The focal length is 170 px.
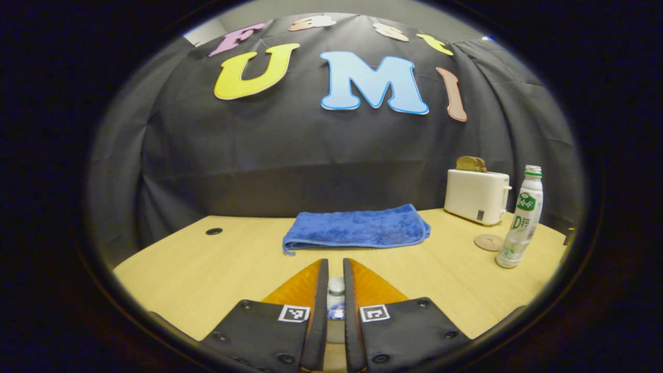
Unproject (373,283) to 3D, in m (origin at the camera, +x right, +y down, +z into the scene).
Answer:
(0.029, 0.074, 0.096)

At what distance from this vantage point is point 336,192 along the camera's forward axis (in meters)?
0.526

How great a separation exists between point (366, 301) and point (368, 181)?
46.6cm

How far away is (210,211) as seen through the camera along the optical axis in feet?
1.813

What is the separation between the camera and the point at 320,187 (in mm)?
523

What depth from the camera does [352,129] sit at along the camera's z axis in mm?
484

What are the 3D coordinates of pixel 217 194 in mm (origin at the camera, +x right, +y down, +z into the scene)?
(-441, 19, 528)

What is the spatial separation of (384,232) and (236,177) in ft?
1.673

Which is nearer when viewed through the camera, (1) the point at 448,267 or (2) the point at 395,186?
(1) the point at 448,267

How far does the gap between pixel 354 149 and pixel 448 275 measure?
0.454m

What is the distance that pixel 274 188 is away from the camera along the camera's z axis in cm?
52.3

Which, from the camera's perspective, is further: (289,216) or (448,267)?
(289,216)

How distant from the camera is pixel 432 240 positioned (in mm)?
338

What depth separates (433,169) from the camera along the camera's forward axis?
0.519m

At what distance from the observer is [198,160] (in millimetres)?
494

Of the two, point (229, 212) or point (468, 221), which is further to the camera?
point (229, 212)

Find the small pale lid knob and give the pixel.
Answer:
[336, 286]

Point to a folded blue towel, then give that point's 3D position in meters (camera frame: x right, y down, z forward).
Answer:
(357, 227), at (0.062, 0.105, 0.393)

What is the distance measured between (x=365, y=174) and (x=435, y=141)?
31.3cm
